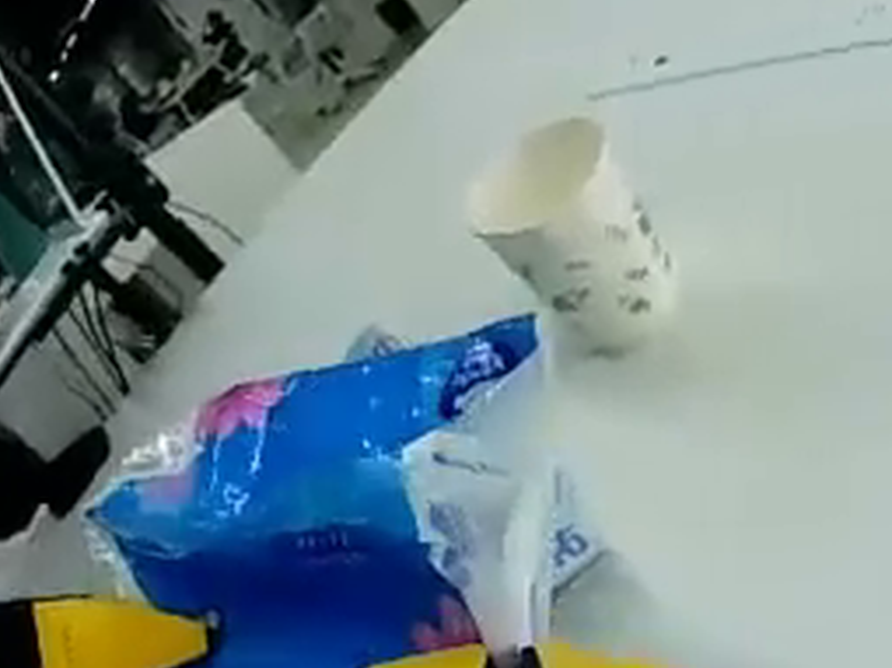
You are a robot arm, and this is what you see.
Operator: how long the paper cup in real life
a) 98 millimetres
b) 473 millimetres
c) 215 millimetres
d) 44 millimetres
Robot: a
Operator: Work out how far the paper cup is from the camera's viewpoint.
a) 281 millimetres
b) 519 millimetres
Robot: a
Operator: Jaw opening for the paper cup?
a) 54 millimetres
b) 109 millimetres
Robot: a
